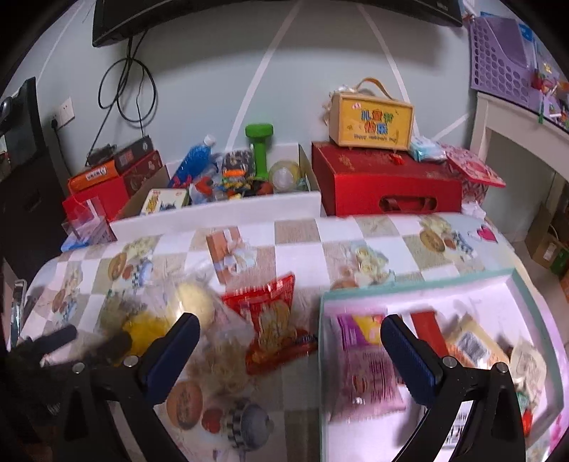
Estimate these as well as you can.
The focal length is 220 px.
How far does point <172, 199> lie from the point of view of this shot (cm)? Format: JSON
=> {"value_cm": 42.8}
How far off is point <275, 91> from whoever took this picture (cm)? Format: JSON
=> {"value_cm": 45.5}
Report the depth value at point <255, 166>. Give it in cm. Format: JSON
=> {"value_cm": 54.0}
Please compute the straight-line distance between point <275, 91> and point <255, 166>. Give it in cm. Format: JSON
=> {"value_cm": 21.4}
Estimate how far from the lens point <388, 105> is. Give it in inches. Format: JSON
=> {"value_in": 15.6}
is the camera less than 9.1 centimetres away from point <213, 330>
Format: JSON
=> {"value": false}
